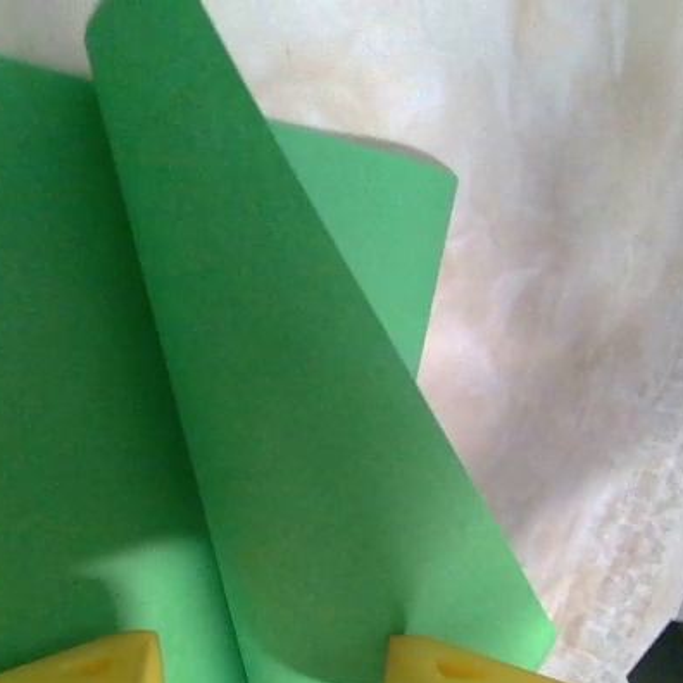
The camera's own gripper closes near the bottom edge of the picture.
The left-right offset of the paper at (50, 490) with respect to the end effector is 2.6 centimeters to the left.
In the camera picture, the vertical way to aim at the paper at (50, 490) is up.
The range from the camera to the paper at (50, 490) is 8.0 centimeters.
